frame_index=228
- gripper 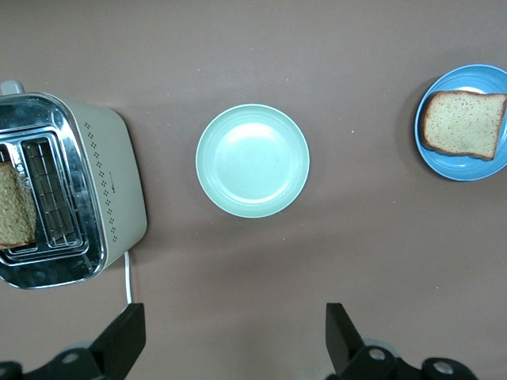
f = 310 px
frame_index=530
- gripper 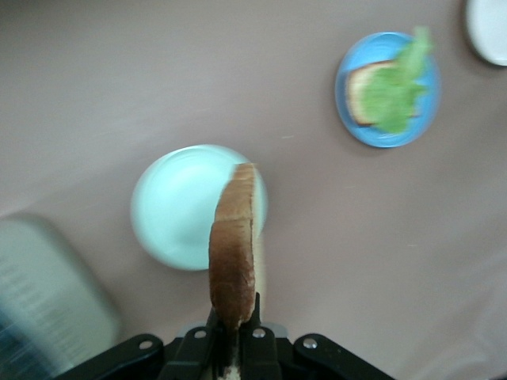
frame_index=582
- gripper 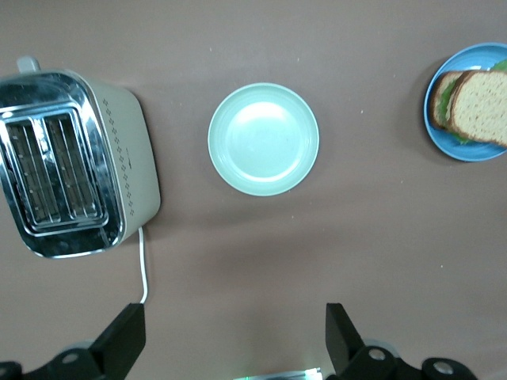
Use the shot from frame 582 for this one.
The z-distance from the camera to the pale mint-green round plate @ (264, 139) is 568 millimetres.
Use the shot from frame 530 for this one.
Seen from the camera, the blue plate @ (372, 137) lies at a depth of 549 millimetres.
